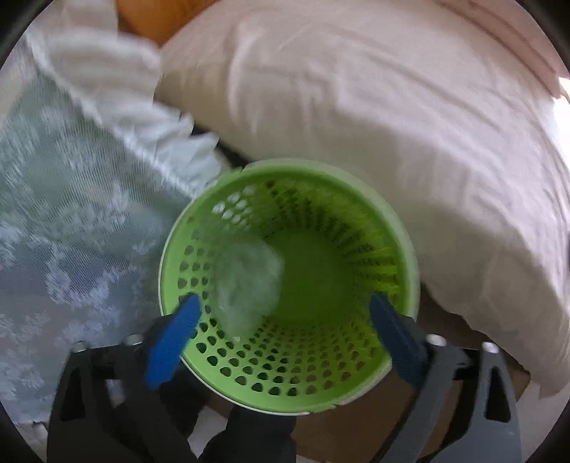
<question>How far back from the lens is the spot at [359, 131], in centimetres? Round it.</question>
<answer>20 cm</answer>
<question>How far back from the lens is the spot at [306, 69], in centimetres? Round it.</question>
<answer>21 cm</answer>
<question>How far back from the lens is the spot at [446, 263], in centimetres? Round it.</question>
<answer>21 cm</answer>
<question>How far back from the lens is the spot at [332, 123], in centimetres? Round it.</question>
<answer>20 cm</answer>
